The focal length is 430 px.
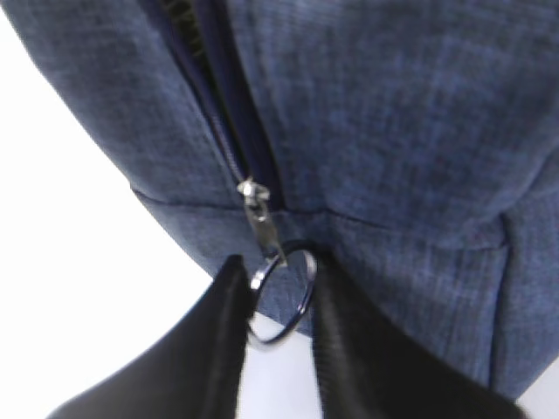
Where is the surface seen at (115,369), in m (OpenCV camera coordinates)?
(-0.076, 0.080, 0.197)

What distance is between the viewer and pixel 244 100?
0.266 ft

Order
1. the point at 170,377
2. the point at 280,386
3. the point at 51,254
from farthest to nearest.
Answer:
1. the point at 51,254
2. the point at 280,386
3. the point at 170,377

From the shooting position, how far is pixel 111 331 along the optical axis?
0.210 meters

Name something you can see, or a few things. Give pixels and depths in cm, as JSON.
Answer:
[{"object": "zipper slider", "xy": [254, 193], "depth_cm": 9.6}]

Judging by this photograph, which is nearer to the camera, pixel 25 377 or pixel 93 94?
pixel 93 94

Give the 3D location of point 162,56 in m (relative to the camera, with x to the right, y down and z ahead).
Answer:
(-0.022, -0.025, 0.080)

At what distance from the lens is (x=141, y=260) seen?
23.1 cm

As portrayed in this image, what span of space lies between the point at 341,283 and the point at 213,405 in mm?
42

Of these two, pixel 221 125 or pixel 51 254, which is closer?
pixel 221 125

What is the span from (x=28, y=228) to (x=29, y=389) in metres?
0.108

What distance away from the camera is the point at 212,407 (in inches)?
2.56

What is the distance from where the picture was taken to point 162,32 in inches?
2.97

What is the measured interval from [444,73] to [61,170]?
0.979ft

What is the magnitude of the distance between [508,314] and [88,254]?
0.719 ft

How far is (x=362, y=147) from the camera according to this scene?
0.076 m

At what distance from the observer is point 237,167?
9.4cm

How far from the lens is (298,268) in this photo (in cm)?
12.6
